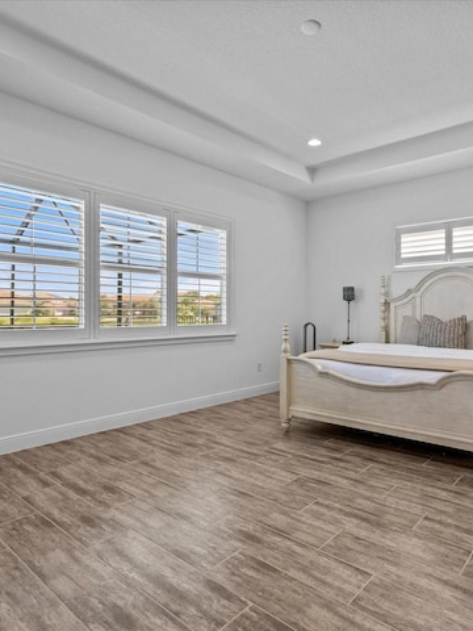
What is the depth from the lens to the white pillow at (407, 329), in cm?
494.1
